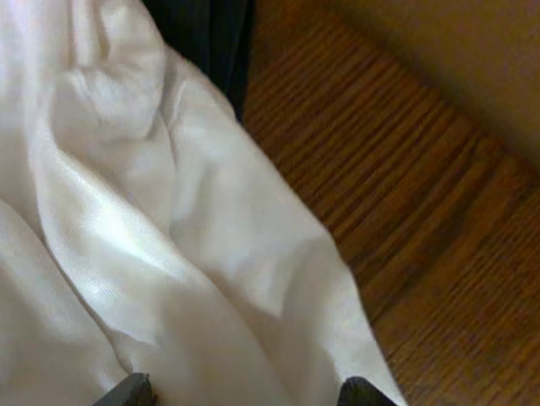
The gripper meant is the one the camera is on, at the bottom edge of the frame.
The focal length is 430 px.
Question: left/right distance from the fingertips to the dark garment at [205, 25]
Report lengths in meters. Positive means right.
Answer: -0.013

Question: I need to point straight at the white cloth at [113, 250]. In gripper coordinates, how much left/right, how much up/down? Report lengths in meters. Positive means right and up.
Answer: (-0.033, 0.023)

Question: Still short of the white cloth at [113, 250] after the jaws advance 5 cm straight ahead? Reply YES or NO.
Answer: NO

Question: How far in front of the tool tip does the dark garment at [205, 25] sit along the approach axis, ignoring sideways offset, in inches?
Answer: 3.0

